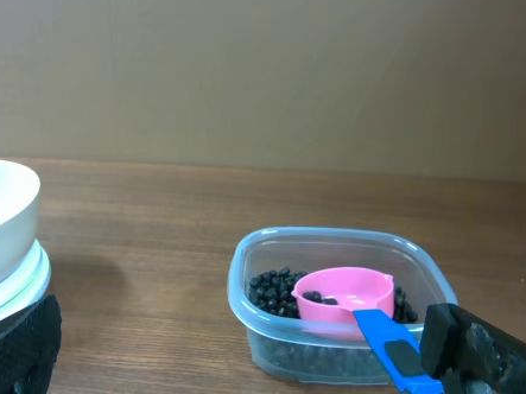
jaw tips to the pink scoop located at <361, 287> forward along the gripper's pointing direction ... 18.2 cm.
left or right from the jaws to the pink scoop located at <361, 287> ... Right.
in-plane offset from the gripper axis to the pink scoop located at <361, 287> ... 9.3 cm right, 14.3 cm down.
